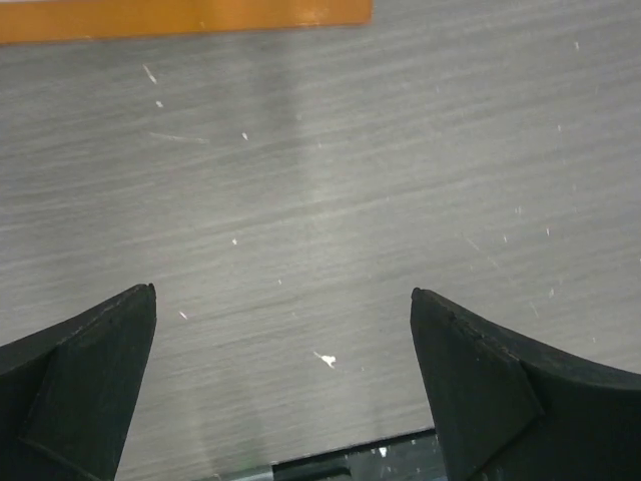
Less than 20 cm between the lens and pixel [222, 95]? Answer yes or no.
No

I'm trying to figure out if pixel [100, 115] or pixel [552, 394] is closer to the camera. Which?
pixel [552, 394]

Pixel [18, 459] from pixel [222, 95], distance, in centimetres?
23.2

i need the depth for pixel [526, 182]
(in centimetres)
32.4

How much is the distance from pixel [526, 182] to pixel [410, 156], in centimetres?
9.3

How far does the camera sit from pixel [385, 305], in centimetres?
34.3

